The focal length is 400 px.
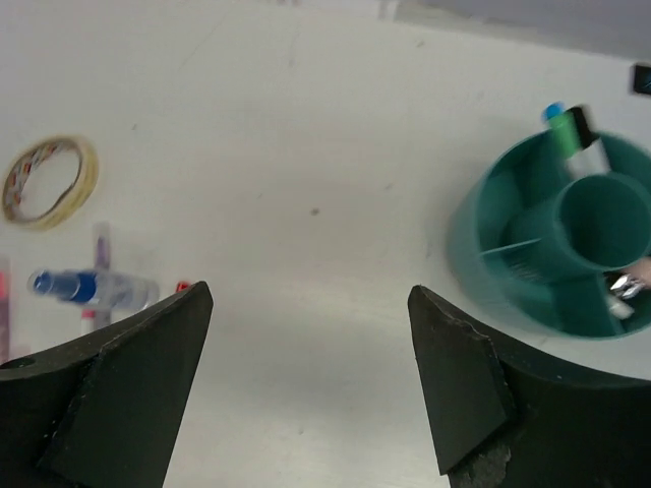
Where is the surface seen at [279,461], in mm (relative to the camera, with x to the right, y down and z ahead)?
(-41, 183, 343)

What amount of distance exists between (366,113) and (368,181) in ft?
0.234

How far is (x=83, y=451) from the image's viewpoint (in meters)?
0.072

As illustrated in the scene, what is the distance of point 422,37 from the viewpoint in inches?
16.06

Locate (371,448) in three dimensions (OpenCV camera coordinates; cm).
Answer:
(4.0, 17.2, 34.1)

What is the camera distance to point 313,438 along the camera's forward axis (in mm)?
345

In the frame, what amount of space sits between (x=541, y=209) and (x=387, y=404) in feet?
0.665

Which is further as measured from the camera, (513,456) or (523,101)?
(523,101)

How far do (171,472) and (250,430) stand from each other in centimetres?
7.8

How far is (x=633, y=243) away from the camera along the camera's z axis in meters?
0.254

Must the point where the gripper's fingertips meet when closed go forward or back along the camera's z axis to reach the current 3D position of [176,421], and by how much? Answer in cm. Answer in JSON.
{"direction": "back", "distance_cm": 3.3}

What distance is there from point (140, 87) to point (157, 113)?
0.118 ft

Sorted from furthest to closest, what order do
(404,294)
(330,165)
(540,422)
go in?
(330,165)
(404,294)
(540,422)

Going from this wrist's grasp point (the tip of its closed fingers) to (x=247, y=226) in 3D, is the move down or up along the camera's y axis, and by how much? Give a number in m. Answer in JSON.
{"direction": "up", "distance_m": 0.039}

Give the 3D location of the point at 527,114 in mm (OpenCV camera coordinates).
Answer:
(198, -133, 387)

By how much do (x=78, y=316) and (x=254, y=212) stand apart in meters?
0.194

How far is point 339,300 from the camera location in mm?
365

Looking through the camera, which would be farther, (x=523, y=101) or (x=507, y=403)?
(x=523, y=101)

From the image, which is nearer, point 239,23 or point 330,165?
point 330,165

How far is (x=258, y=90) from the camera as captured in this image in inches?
15.99

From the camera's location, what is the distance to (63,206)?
37.8 cm

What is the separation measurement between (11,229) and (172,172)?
171mm

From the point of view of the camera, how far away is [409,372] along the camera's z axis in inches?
13.81

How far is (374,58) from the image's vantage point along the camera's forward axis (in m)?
0.406

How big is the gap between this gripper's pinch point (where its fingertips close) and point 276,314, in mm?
224

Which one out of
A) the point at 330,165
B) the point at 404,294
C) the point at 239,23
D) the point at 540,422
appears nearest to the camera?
the point at 540,422

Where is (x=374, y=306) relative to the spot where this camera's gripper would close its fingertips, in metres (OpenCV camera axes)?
(0.051, 0.035, 0.213)
